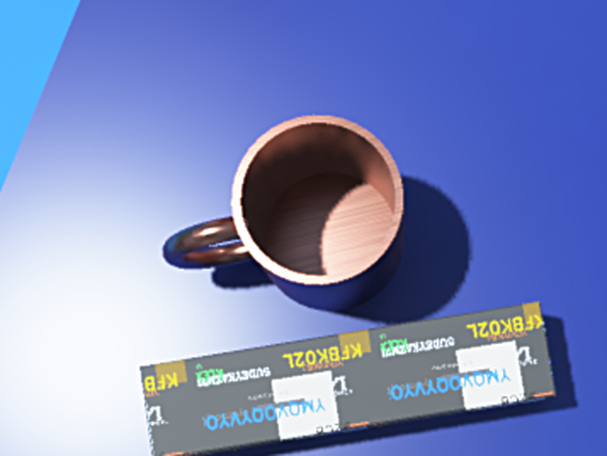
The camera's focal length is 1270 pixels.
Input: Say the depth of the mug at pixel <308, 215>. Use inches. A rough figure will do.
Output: 23 inches.
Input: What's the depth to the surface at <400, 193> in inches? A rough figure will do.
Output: 20 inches.
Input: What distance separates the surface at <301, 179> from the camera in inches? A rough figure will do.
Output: 24 inches.
